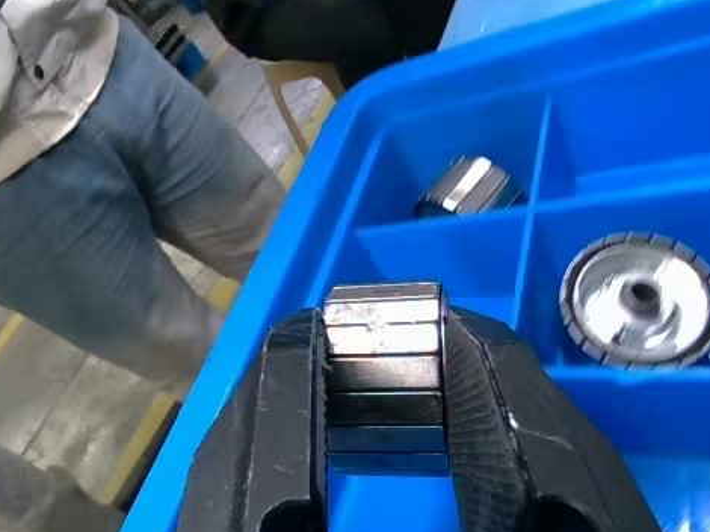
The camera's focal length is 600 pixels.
Comparing how far the metal roller near x=382, y=357 and the surface at x=281, y=436 are from the camera, the nearer is the surface at x=281, y=436.
Looking through the camera, the surface at x=130, y=194 is about 68.9 centimetres away.
From the viewpoint of this photo, the surface at x=6, y=139 is 54.7 centimetres away.
